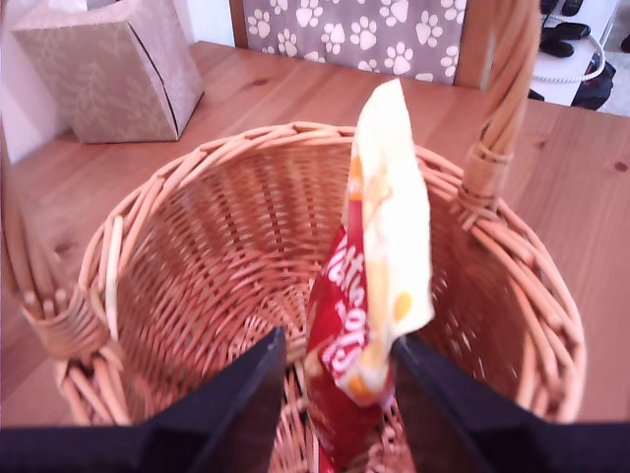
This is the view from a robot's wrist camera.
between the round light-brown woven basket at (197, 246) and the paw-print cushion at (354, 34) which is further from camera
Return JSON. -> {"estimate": "paw-print cushion"}
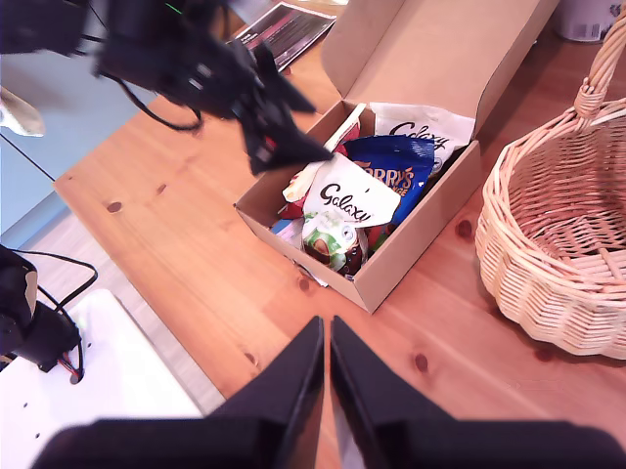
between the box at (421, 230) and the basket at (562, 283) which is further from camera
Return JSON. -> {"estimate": "box"}
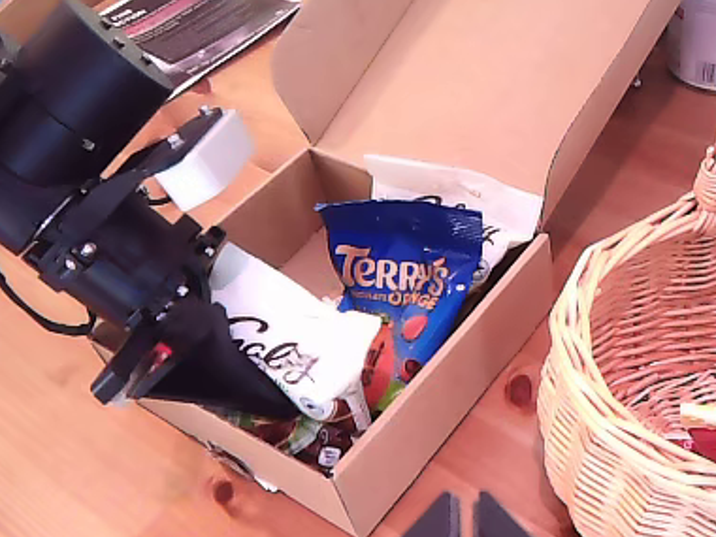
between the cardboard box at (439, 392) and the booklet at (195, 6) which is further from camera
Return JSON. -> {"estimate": "booklet"}
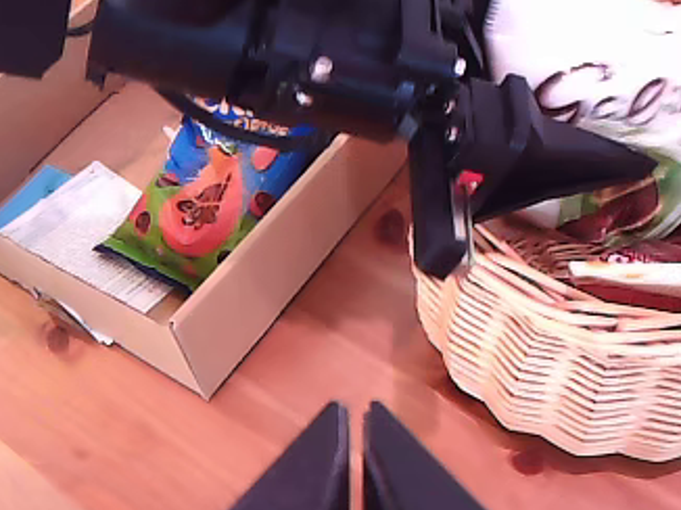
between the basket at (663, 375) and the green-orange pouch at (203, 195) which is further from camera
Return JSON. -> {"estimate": "green-orange pouch"}
